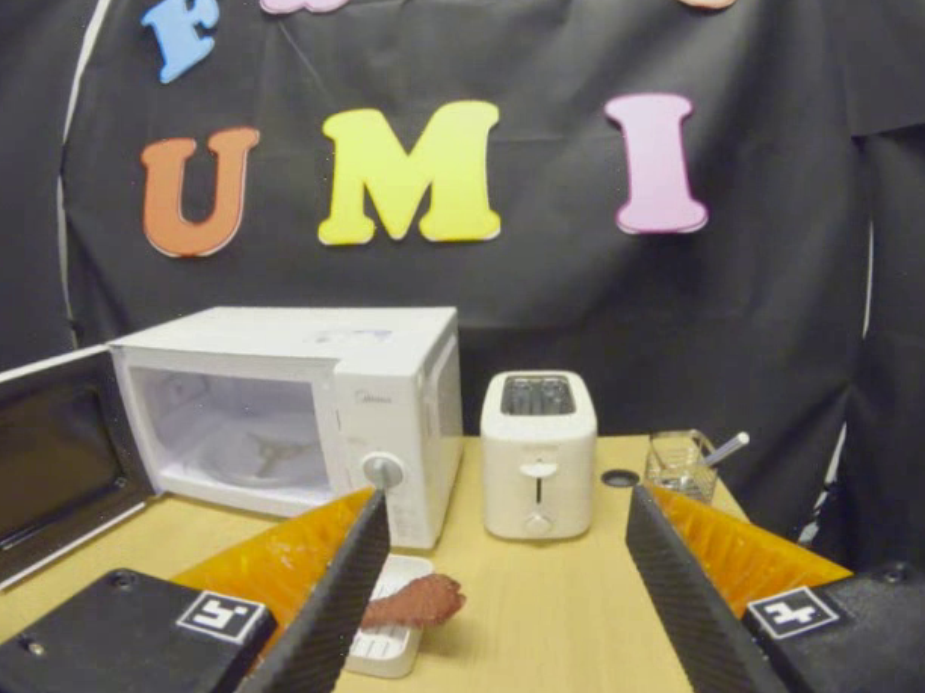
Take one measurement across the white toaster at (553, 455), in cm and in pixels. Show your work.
Actual span: about 12.1 cm
Edge pixels: (481, 455), (596, 455)
Apparent span = 596 - 481 = 115 px
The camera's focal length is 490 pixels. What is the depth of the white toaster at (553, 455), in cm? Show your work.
Distance from the camera = focal length * actual span / apparent span = 490 * 12.1 / 115 = 51.6 cm
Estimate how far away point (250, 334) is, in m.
0.57
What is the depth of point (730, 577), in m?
0.09
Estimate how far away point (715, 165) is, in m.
0.80
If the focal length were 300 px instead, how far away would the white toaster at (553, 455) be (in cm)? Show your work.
Distance from the camera = focal length * actual span / apparent span = 300 * 12.1 / 115 = 31.6 cm
